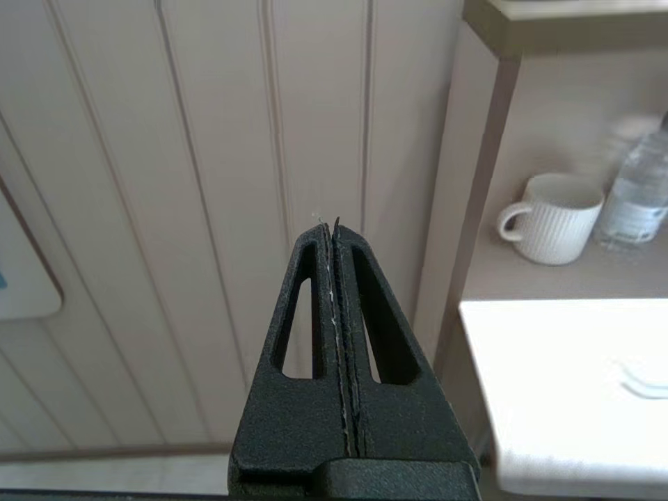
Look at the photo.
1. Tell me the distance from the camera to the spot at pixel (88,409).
around 996 mm
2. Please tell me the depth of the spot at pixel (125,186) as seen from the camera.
around 646 mm
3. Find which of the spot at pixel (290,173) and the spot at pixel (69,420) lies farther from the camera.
the spot at pixel (69,420)
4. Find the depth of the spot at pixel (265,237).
around 722 mm
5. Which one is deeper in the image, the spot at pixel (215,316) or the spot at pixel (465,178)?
the spot at pixel (215,316)
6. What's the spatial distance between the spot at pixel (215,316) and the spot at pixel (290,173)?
around 331 mm
